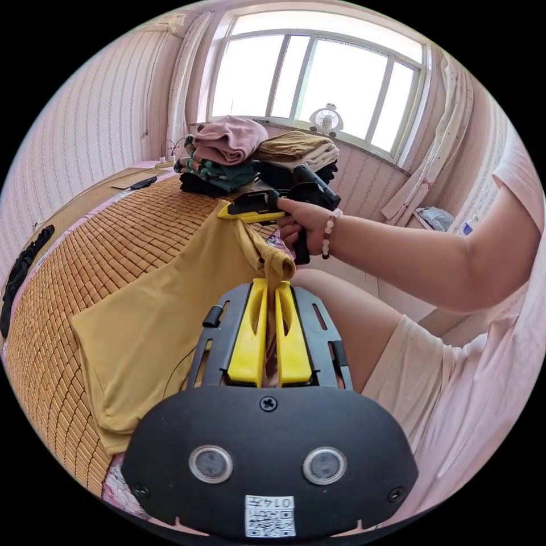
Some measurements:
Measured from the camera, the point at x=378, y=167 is 102 centimetres away.
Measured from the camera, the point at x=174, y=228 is 44 centimetres away.
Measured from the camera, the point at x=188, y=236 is 42 centimetres away.
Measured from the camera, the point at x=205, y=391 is 5 centimetres away.
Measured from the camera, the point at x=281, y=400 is 5 centimetres away.
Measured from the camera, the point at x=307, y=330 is 8 centimetres away.
